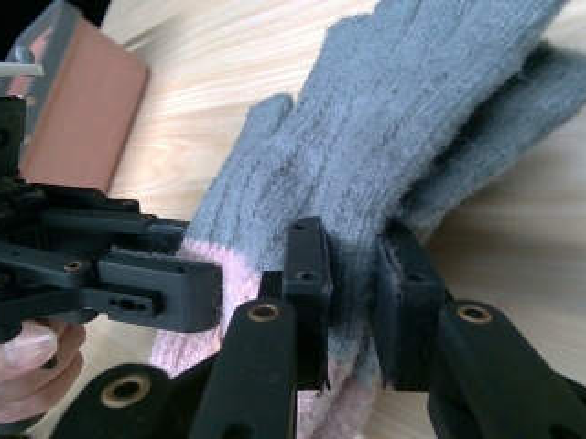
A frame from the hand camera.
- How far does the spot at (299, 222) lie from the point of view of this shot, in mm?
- 101 millimeters
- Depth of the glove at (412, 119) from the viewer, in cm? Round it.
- 9 centimeters
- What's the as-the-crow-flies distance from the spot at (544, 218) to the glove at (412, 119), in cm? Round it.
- 7 centimeters
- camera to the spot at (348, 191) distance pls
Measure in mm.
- 95 millimeters
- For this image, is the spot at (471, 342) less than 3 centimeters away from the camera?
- No
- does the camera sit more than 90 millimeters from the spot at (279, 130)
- Yes
